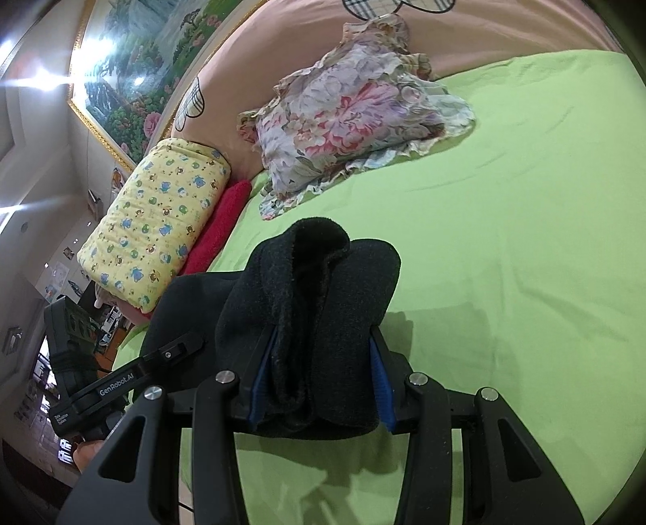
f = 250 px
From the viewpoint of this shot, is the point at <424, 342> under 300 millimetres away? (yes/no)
yes
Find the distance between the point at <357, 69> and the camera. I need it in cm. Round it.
31 centimetres
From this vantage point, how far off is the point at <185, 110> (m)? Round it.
0.54 metres
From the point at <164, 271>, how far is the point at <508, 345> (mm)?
653 millimetres
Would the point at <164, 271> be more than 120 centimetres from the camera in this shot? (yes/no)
no
